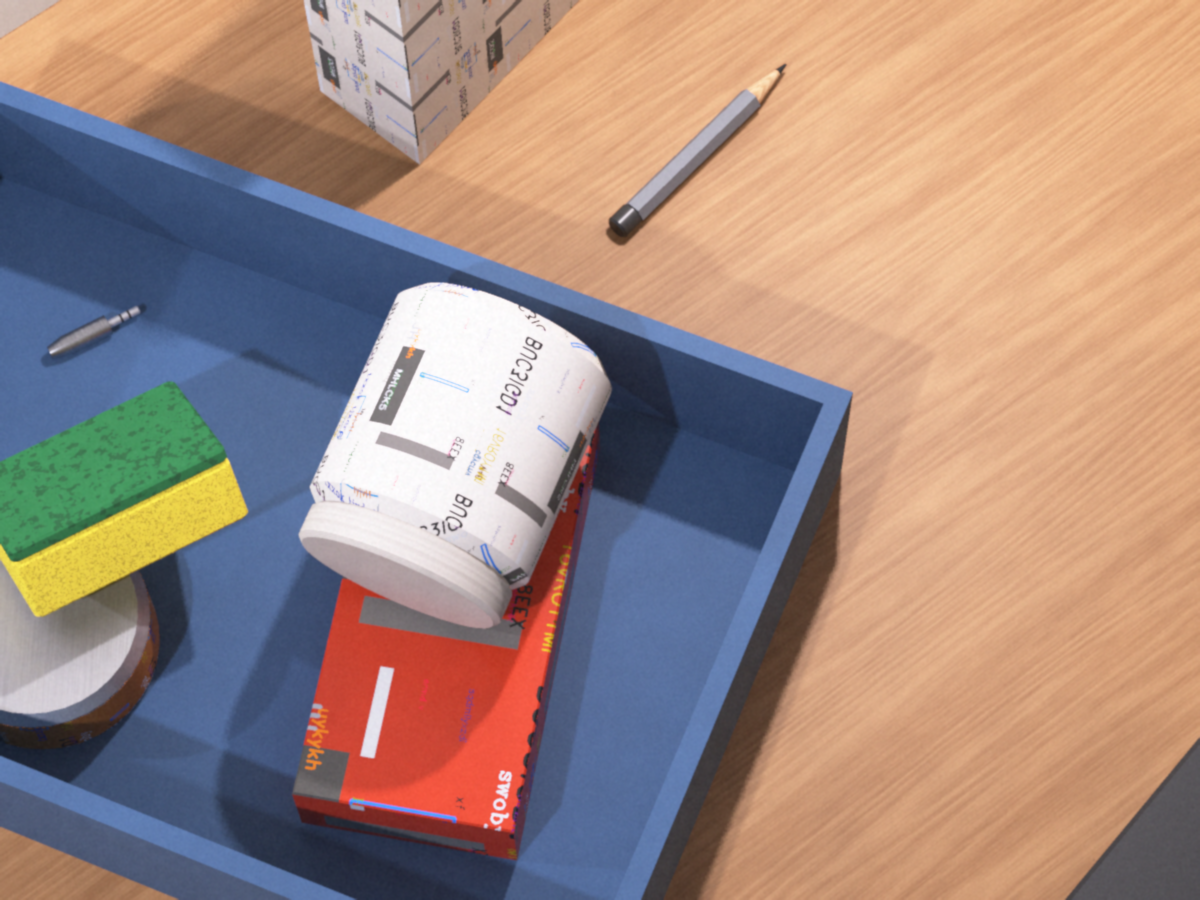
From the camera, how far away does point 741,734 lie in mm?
1218

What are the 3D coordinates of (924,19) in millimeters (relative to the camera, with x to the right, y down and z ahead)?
(138, -184, 1346)

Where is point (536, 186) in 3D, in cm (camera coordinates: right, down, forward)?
(-2.6, -11.0, 131.6)

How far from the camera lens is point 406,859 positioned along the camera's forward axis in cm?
119.6

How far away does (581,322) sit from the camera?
1.214m

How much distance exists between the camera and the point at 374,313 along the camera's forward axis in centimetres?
128.7

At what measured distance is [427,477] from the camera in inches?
44.21

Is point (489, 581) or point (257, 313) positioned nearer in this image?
point (489, 581)

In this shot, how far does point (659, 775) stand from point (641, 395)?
0.502 feet

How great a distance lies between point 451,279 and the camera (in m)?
1.227

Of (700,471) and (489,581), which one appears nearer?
(489,581)

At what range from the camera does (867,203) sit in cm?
131.1

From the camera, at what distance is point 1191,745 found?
3.983 feet

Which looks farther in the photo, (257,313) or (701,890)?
(257,313)

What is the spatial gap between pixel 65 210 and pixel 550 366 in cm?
27.4

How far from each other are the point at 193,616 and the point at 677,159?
27.6 cm

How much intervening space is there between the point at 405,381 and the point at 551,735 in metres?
0.164
